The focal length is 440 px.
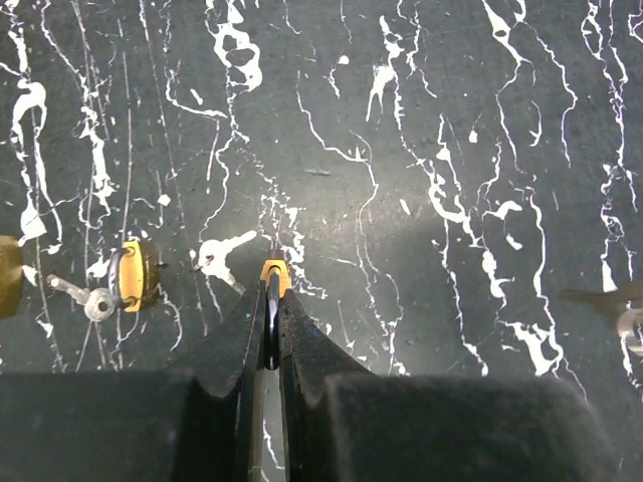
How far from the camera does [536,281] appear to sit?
0.273 m

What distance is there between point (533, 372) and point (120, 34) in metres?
0.321

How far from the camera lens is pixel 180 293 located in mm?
249

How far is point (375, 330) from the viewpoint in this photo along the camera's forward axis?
0.858 feet

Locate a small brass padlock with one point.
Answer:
(273, 269)

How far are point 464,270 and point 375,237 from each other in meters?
0.057

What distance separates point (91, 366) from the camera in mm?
242

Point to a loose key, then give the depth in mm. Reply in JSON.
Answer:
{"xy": [86, 300], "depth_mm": 242}

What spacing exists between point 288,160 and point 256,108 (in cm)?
3.6

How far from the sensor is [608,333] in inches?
10.92

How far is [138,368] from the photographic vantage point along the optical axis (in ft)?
0.806

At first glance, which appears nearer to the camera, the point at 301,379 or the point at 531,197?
the point at 301,379

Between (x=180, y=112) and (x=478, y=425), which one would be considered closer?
(x=478, y=425)

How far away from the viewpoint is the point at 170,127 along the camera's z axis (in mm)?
251

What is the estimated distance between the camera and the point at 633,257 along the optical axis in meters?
0.280

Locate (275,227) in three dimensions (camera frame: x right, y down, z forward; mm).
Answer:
(-28, -8, 257)

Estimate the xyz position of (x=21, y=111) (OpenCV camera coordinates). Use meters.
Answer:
(-0.179, -0.077, 0.242)

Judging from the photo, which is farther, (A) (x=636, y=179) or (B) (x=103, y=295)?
(A) (x=636, y=179)

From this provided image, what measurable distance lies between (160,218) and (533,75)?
0.242 meters
